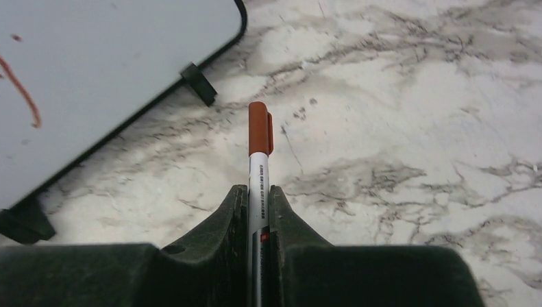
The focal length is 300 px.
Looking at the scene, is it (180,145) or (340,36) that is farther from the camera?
(340,36)

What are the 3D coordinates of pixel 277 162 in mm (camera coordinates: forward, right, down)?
(228, 5, 7)

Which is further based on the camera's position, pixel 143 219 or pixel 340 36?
pixel 340 36

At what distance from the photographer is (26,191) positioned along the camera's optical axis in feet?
0.660

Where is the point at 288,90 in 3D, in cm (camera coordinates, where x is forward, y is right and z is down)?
(25.0, 1.5, -5.3)

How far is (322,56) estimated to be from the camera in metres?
0.260

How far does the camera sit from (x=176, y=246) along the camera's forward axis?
0.076m

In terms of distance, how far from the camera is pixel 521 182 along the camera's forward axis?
0.210 metres

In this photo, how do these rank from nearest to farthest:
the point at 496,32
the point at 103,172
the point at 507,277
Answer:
the point at 507,277, the point at 103,172, the point at 496,32

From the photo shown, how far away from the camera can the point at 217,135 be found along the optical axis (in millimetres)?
240

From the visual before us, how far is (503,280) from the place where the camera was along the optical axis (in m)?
0.189

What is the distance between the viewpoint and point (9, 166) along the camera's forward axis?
0.629 feet

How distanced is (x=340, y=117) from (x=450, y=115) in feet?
0.283

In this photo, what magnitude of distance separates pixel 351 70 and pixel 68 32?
0.676ft

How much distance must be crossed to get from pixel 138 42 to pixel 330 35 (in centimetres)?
16.2

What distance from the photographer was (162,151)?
0.237 m

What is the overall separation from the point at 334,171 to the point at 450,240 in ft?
0.297

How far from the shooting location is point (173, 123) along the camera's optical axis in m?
0.246

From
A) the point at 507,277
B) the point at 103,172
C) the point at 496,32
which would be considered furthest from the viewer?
the point at 496,32

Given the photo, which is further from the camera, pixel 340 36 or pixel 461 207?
pixel 340 36

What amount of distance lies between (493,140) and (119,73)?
0.908 feet

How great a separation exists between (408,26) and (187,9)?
0.627 feet

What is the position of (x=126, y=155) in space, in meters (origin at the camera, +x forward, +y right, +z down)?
(0.239, -0.117, 0.001)
